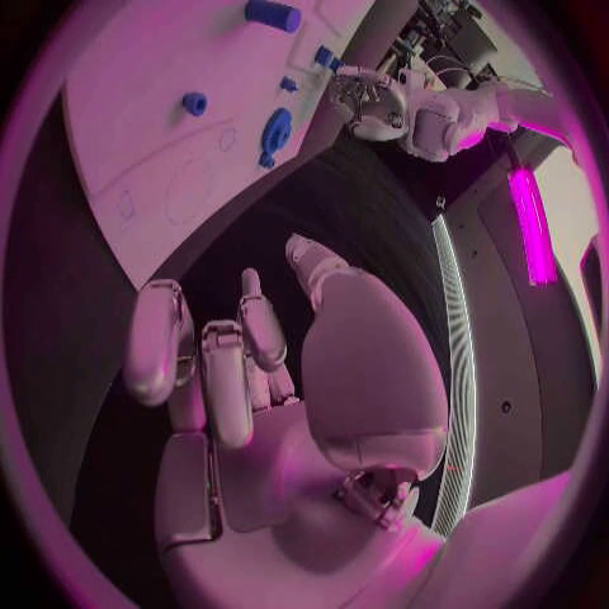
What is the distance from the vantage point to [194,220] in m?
0.178

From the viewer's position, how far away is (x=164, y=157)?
91 millimetres

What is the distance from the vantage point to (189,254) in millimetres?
222

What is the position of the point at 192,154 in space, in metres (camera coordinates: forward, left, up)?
(0.115, 0.097, 0.110)

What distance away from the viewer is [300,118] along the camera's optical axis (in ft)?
0.802

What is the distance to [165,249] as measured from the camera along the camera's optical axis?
0.154m

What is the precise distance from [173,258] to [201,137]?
5.13 inches

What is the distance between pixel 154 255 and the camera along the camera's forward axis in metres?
0.140

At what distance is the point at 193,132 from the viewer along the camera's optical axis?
96mm

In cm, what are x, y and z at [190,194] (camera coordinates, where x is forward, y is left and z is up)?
(14.7, 11.5, 9.3)

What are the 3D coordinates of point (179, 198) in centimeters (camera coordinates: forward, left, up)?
(13.4, 11.9, 8.5)

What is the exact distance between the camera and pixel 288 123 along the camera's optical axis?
201mm

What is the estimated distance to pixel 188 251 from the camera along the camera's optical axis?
21.7cm

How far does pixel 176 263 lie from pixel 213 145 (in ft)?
0.452

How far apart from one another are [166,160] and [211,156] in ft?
0.184
